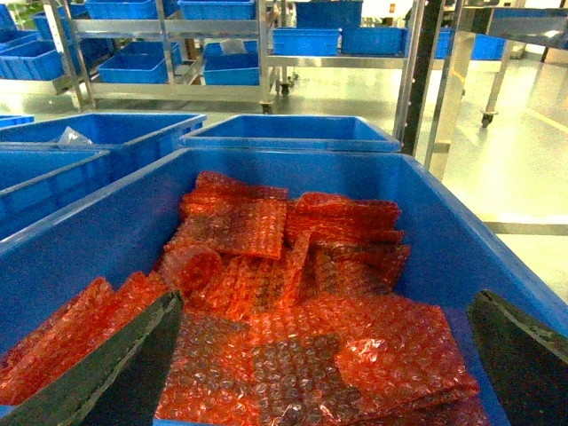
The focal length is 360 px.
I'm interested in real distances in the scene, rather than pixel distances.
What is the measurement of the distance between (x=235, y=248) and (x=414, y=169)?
24.3 cm

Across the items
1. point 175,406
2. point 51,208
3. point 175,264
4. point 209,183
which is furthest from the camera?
point 209,183

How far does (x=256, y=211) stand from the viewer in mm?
465

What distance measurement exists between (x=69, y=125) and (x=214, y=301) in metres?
0.84

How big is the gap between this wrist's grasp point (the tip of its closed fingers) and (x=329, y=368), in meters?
0.15

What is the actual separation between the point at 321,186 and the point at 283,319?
30.1cm

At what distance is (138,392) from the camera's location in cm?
7.6

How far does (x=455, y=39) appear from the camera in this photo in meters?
0.70

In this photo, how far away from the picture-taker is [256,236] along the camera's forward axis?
41.8 centimetres

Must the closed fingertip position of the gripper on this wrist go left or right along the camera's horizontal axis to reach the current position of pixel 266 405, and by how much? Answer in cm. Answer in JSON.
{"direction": "left", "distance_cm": 2.3}

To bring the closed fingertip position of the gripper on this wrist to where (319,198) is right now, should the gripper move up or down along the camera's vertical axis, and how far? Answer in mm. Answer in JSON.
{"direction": "up", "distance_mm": 53}

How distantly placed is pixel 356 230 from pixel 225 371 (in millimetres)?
263

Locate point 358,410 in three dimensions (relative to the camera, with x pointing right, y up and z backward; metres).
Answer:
(0.041, -0.111, -0.208)

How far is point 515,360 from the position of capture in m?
0.08

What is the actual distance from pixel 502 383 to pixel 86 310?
0.28m

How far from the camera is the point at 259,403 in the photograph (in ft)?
0.70

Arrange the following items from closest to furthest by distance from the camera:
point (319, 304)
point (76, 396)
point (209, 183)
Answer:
point (76, 396)
point (319, 304)
point (209, 183)

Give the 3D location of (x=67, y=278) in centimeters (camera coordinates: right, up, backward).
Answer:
(-17.8, -4.6, -28.4)

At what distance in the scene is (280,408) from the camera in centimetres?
21.0

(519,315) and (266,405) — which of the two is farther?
(266,405)

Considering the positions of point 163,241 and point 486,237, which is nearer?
point 486,237

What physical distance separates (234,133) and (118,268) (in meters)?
0.58

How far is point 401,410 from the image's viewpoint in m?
0.21

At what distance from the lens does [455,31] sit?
0.70 m

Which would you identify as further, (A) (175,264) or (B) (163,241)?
(B) (163,241)

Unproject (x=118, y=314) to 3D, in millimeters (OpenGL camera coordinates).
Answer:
(-122, -67, -254)

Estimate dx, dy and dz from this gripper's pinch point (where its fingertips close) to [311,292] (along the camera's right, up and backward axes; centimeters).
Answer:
(1.3, -4.8, -25.4)
